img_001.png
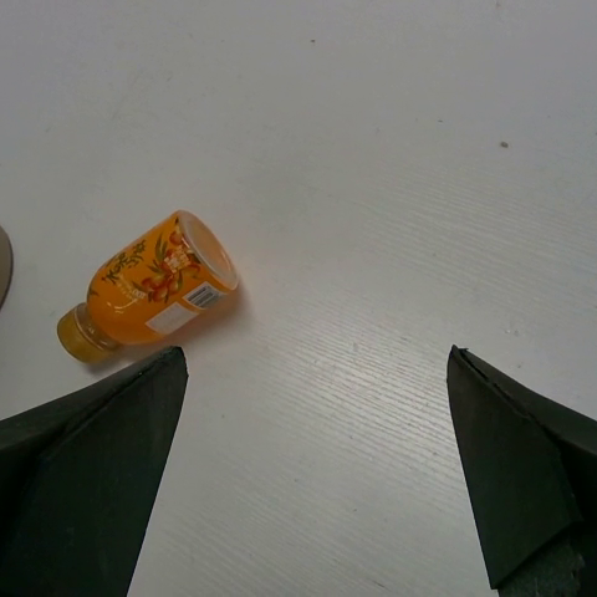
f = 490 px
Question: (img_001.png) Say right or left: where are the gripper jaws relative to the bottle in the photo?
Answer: right

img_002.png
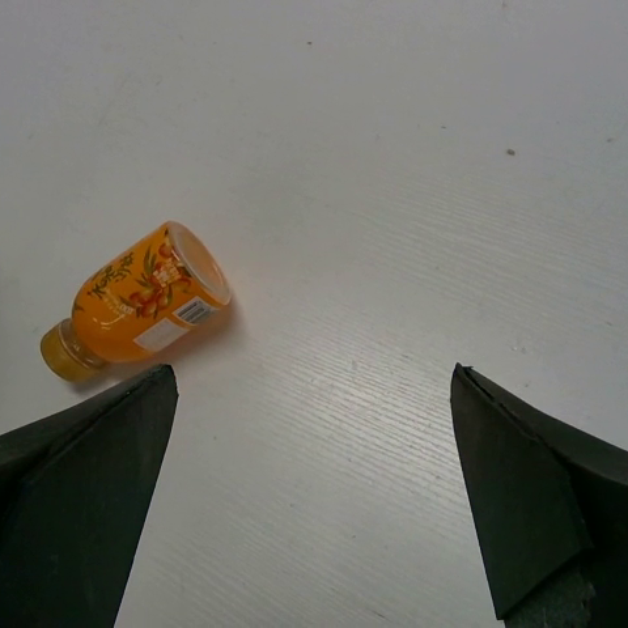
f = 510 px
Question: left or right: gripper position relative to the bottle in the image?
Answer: right

